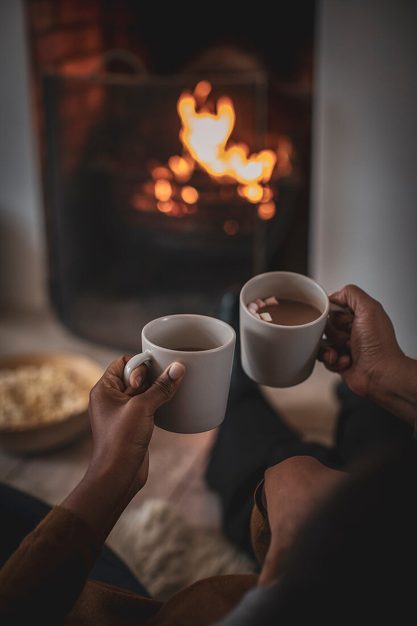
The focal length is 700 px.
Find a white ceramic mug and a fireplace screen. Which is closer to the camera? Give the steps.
White ceramic mug: pixel (198, 365), depth ≈ 64.6 cm
Fireplace screen: pixel (159, 194), depth ≈ 167.6 cm
Compare the depths: 64.6 < 167.6
Closer to the camera: white ceramic mug
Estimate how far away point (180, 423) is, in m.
0.675
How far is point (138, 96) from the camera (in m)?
1.554
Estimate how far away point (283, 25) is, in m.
1.751
